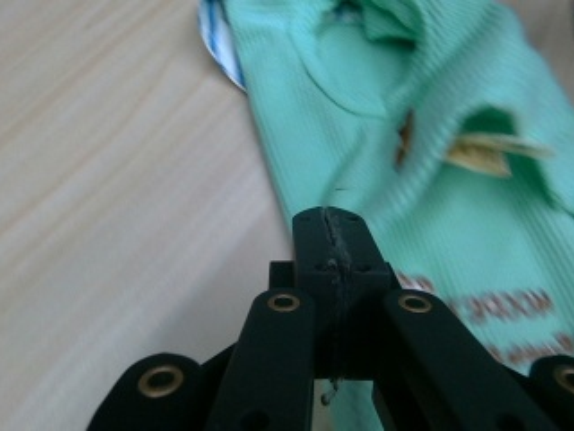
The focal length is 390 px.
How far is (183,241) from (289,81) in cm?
9.2

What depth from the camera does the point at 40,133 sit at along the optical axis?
17.3cm

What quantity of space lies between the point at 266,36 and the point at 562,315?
0.590ft

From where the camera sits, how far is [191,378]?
0.187ft

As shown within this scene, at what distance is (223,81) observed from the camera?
0.614 feet

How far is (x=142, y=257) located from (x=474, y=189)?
142 millimetres

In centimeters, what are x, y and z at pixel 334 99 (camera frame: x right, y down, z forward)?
(2.3, -5.5, 18.5)

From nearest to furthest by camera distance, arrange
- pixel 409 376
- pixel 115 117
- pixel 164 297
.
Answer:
pixel 409 376, pixel 164 297, pixel 115 117

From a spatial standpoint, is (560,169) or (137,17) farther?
(137,17)

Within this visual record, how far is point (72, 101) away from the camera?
18.0cm

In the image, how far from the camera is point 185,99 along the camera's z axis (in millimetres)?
182

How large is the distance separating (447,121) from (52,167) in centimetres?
16.4

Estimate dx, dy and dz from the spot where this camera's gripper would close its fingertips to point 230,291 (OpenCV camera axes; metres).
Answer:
(-0.032, 0.021, 0.035)

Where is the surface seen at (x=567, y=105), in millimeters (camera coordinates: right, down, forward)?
(130, -51, 178)

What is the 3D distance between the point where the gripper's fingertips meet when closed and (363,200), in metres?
0.06

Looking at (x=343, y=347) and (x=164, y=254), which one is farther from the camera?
(x=164, y=254)

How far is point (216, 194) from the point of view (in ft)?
0.54

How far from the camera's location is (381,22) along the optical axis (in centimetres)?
19.0

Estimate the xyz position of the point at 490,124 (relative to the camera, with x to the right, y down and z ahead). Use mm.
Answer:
(82, -37, 155)

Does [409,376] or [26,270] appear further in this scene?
[26,270]

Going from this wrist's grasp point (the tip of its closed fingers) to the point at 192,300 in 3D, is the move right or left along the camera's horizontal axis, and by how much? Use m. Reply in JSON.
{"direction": "left", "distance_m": 0.046}

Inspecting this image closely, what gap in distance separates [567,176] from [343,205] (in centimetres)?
9.5

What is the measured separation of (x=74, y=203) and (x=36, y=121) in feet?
0.16

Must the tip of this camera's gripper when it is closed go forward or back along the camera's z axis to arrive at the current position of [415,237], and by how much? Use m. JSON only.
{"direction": "forward", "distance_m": 0.046}

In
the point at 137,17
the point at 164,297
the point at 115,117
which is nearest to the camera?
the point at 164,297

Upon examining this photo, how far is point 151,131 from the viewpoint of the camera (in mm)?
175

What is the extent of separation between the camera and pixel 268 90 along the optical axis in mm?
185
